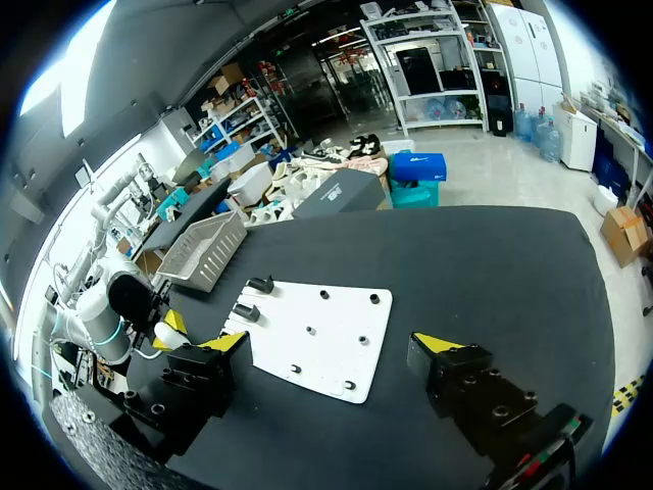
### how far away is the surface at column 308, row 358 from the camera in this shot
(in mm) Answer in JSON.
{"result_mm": 270}

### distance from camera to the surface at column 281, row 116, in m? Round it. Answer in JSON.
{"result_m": 3.00}

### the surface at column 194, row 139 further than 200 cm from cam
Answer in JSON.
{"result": true}

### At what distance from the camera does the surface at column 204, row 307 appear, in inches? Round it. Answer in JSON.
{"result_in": 18}

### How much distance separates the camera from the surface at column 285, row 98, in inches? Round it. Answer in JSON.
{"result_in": 114}

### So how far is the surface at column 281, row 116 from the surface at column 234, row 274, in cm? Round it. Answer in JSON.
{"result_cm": 351}

